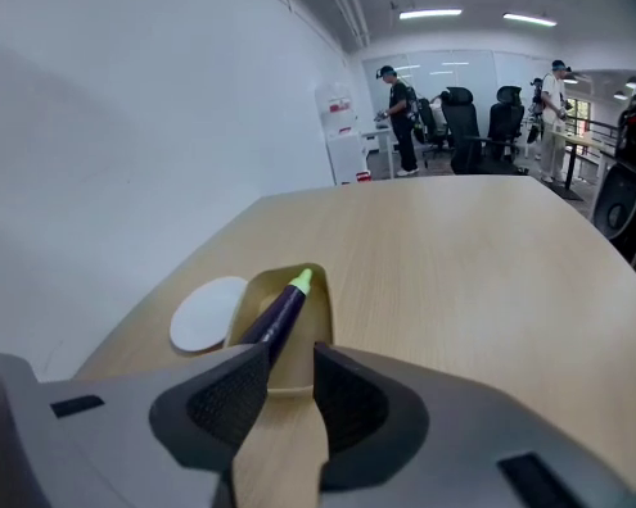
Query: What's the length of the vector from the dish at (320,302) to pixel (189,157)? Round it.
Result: around 56 cm
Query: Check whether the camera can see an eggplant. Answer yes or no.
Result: yes
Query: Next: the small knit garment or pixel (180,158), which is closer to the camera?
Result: not in the image
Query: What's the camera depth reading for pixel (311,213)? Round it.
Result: around 52 cm
